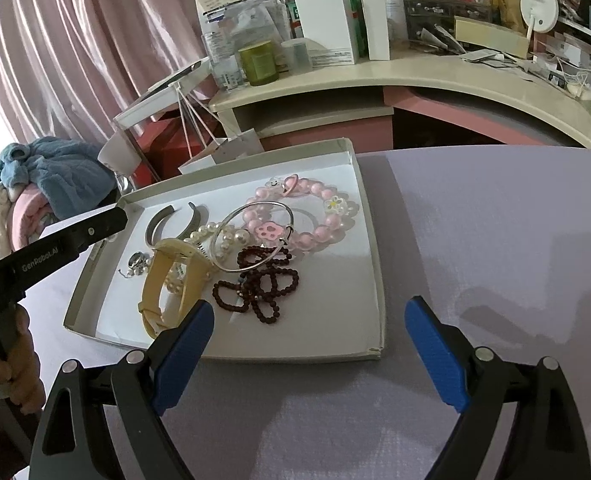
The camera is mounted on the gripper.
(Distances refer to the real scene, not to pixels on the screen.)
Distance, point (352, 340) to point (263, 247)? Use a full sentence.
The distance of point (352, 340) from point (263, 247) is about 0.097m.
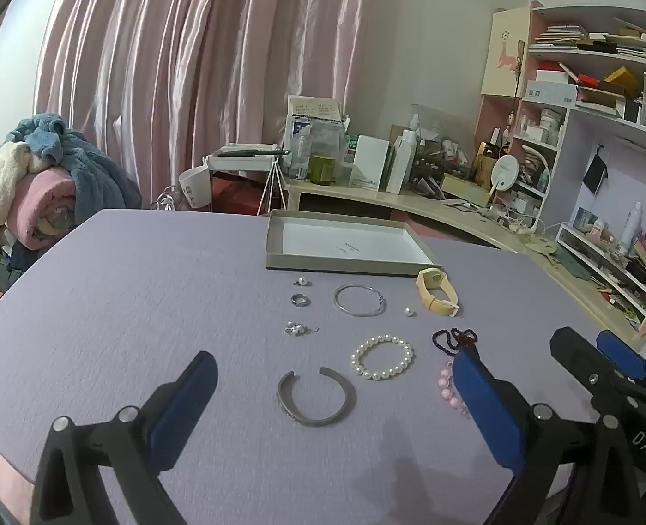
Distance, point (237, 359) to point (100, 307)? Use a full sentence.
The distance of point (237, 359) from point (100, 307) is about 0.212m.
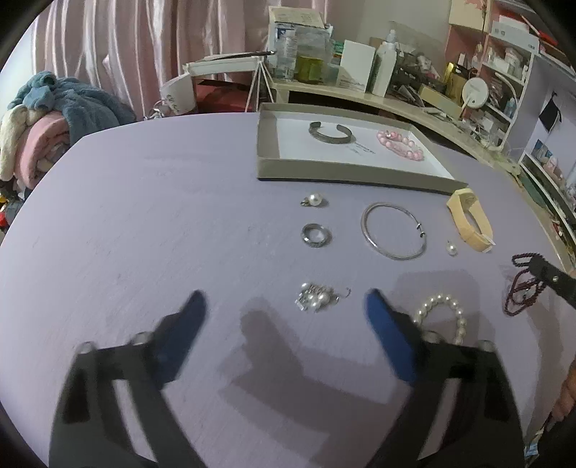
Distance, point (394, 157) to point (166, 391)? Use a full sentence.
The distance of point (394, 157) from point (166, 391) is about 0.380m.
